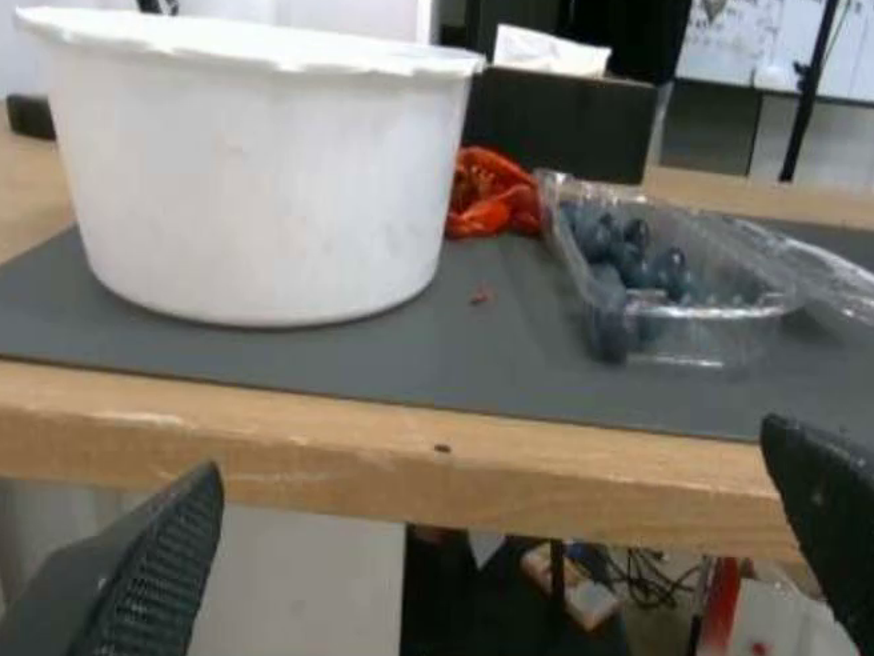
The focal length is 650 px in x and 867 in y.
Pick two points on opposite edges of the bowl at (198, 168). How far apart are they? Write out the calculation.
True size ≈ 18.0 cm
Edges: (60, 152), (449, 199)
Size in pixels = √((449 − 60)² + (199 − 152)²) = 392 px
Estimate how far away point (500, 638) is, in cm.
119.8
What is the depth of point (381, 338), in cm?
30.1
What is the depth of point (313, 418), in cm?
24.0
